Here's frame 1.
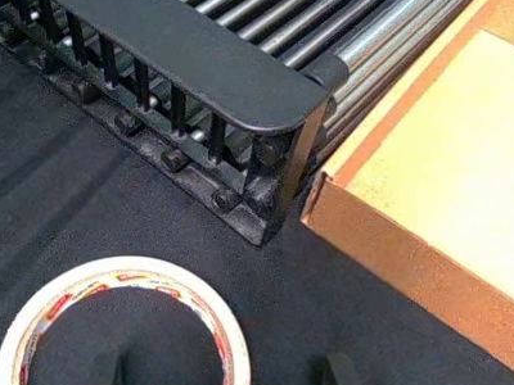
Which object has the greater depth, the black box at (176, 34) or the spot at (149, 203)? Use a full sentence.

Of the two, the black box at (176, 34) and the spot at (149, 203), the farther is the spot at (149, 203).

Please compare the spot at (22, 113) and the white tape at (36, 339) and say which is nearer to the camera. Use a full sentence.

Of the spot at (22, 113) and the white tape at (36, 339), nearest the camera position is the white tape at (36, 339).

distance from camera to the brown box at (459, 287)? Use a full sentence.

Relative to the camera, the brown box at (459, 287) sits at a depth of 20 centimetres.

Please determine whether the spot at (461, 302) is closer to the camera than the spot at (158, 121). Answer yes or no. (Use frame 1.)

yes

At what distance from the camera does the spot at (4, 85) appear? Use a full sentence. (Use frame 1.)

The camera sees the spot at (4, 85) at a depth of 27 centimetres.

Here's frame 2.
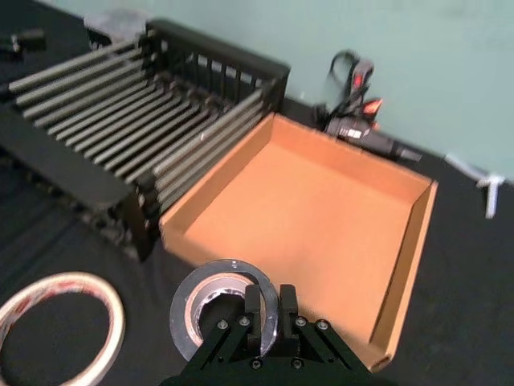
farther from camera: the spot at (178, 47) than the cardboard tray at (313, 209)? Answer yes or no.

yes

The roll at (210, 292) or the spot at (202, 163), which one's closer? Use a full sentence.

When the spot at (202, 163) and the roll at (210, 292) are compared by distance to the camera, the closer is the roll at (210, 292).

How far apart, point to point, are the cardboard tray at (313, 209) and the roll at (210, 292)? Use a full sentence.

The distance from the cardboard tray at (313, 209) to the roll at (210, 292) is 18 centimetres.

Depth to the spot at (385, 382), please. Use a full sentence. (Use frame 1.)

The spot at (385, 382) is at a depth of 20 centimetres.

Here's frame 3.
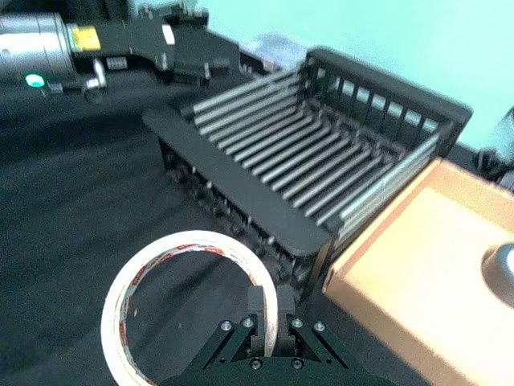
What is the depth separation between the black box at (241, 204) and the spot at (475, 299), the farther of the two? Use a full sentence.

The spot at (475, 299) is more remote from the camera than the black box at (241, 204) by 5 centimetres.

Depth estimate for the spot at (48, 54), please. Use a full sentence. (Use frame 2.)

The spot at (48, 54) has a depth from the camera of 52 centimetres.

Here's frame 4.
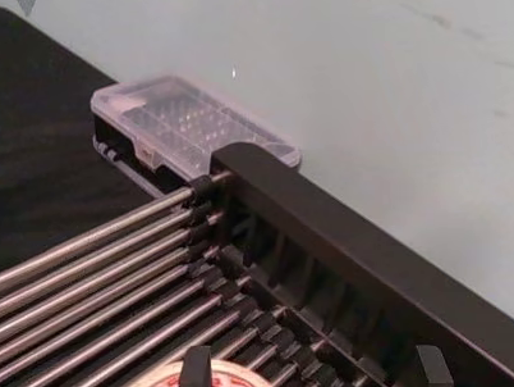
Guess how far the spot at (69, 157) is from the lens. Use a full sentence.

The scene depth at the spot at (69, 157) is 44 centimetres.

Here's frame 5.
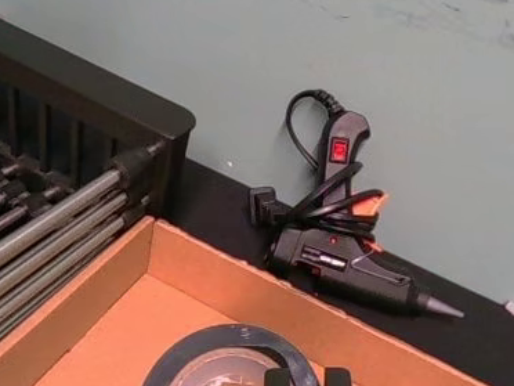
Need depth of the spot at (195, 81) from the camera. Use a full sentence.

The camera is separated from the spot at (195, 81) by 38 centimetres.

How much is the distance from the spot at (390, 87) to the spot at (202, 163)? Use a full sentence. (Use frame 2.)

The estimated distance from the spot at (202, 163) to the spot at (390, 87) is 27 centimetres.

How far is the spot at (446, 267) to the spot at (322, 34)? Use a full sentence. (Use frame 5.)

The estimated distance from the spot at (322, 34) to the spot at (446, 267) is 18 centimetres.

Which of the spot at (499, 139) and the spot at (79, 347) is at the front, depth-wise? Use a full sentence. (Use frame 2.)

Checking the spot at (499, 139) against the spot at (79, 347), the one with less depth is the spot at (79, 347).

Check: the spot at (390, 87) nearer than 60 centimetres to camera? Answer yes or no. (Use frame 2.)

yes

